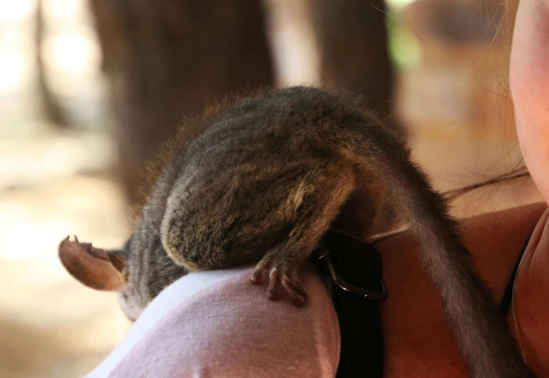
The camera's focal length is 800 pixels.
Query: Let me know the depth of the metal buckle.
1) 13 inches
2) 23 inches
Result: 1
